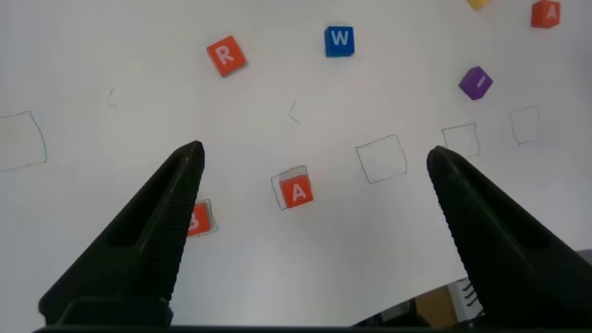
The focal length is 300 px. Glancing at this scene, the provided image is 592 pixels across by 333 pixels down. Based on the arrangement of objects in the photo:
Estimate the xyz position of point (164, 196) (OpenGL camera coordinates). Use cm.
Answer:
(-3.9, -1.0, -9.2)

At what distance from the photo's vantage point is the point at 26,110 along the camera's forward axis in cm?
27.9

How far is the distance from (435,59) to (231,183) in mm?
296

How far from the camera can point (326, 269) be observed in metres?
0.351

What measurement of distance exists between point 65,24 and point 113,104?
86 mm

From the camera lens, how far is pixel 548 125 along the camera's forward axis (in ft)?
1.386

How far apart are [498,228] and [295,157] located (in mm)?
266

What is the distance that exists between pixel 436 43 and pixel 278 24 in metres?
0.203

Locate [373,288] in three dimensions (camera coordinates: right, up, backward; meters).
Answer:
(0.102, -0.151, -0.366)

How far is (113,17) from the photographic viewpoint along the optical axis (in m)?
0.293

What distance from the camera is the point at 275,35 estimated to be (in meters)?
0.329

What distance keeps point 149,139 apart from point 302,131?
0.163 meters

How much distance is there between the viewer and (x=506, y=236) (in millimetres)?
77

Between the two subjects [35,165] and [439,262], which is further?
[439,262]

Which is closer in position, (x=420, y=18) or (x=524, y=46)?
(x=420, y=18)

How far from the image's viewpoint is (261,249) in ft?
1.093

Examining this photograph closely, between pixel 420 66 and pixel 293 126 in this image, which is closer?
pixel 293 126

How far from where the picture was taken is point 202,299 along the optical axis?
0.320 m

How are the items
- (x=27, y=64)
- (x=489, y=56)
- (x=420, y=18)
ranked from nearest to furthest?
(x=27, y=64)
(x=420, y=18)
(x=489, y=56)

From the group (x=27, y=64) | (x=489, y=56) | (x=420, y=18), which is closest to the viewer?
(x=27, y=64)

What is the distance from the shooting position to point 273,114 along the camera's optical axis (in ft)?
1.089

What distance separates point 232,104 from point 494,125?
348 mm

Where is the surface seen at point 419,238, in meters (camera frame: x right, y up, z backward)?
(0.165, -0.093, -0.380)
